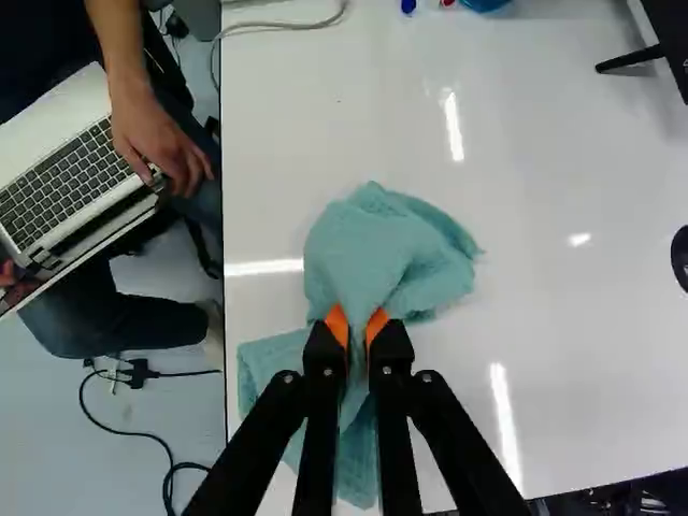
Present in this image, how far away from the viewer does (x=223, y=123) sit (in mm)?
287

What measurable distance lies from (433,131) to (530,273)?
0.588ft

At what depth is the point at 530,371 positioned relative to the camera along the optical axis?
234mm

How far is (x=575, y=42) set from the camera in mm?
297

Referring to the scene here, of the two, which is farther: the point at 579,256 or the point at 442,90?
the point at 442,90

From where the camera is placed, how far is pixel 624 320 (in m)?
0.24

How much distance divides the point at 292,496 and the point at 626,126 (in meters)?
0.50

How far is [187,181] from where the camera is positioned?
16.04 inches

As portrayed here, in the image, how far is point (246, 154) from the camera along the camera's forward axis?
280mm

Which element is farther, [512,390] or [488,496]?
[512,390]

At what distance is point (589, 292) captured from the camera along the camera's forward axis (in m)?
0.25

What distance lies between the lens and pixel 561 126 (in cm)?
27.8

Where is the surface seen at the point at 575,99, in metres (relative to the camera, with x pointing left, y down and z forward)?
(-0.251, -0.191, 0.284)

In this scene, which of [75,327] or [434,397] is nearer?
[434,397]

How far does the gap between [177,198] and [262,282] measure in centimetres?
29.8

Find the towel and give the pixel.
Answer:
(375, 252)

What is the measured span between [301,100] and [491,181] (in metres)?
0.23

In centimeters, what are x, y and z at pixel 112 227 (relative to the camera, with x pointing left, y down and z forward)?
(40.5, -6.8, 42.4)
